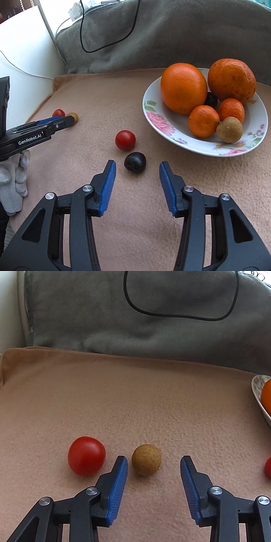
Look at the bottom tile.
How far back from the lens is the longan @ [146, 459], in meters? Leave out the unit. 0.122
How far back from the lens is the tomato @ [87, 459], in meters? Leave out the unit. 0.114
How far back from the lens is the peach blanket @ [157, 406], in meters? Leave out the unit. 0.189
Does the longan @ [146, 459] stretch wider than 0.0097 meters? Yes
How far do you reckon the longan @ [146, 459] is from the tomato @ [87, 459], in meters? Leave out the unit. 0.046
